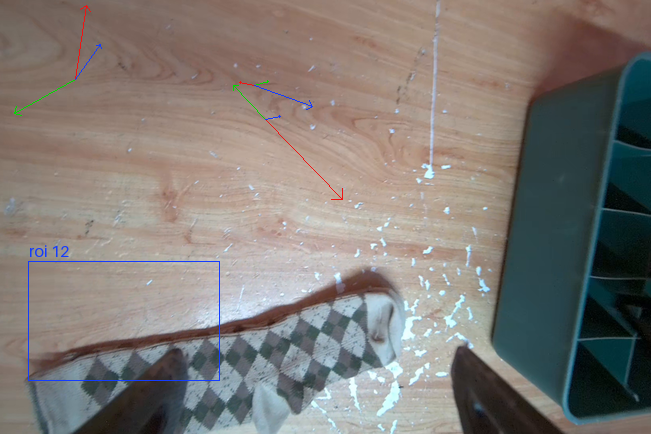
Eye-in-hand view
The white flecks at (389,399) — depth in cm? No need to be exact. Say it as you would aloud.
twenty-nine centimetres
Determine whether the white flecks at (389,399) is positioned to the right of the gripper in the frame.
yes
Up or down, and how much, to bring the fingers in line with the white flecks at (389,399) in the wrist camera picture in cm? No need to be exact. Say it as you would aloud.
twenty-one centimetres down
